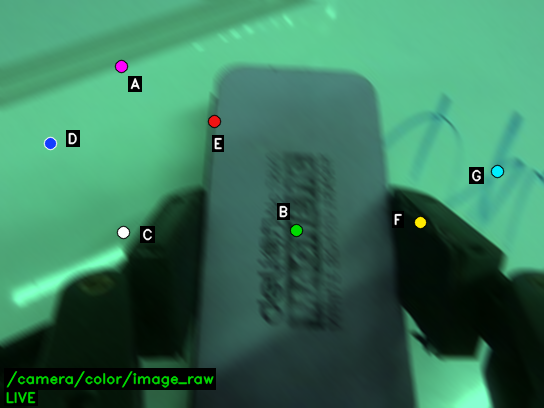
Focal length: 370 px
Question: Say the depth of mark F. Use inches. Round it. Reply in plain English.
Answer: I'd estimate 3 inches.

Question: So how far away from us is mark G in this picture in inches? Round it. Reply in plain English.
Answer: Roughly 6 inches from the viewpoint.

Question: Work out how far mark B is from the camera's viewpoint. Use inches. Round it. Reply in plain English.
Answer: Estimated at 3 inches.

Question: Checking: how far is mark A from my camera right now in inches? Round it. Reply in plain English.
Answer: Roughly 6 inches.

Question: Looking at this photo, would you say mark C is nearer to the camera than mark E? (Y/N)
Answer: N.

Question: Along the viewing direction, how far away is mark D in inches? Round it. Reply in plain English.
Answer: 5 inches or so.

